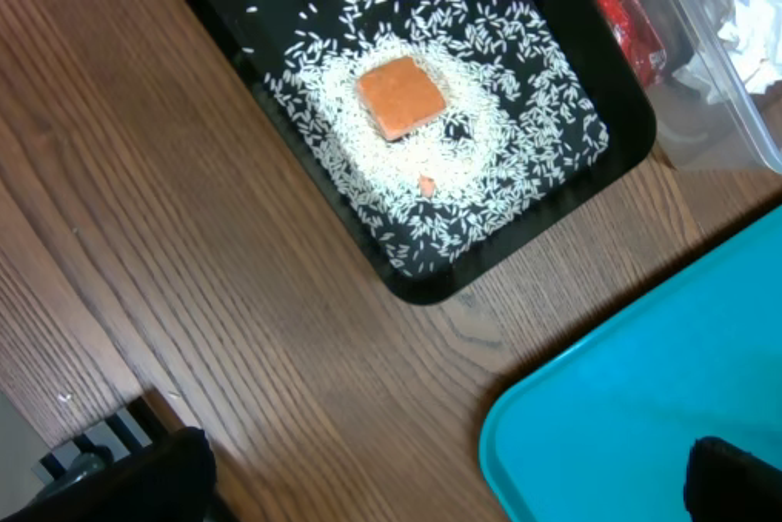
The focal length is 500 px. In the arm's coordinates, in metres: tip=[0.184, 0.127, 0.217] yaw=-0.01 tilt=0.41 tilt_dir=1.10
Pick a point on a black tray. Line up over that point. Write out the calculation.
Black tray: at (239, 30)
Going straight down, the gripper lands at: (382, 298)
Error right in the picture ≈ -0.083 m
Error up in the picture ≈ 0.156 m
Picture right, in the arm's axes = (cos(yaw), sin(yaw)) = (cos(-0.01), sin(-0.01)) = (1.000, -0.010)
Picture up, in the arm's axes = (-sin(yaw), cos(yaw)) = (0.010, 1.000)
Move = error right × picture right + error up × picture up = -0.083 × (1.000, -0.010) + 0.156 × (0.010, 1.000) = (-0.081, 0.157) m
Target = tip + move = (0.184, 0.127) + (-0.081, 0.157) = (0.103, 0.284) m
Distance to move = √((-0.081)² + 0.157²) = 0.177 m
Lined up already (within 0.02 m)? 0.177 ≥ 0.02, so no
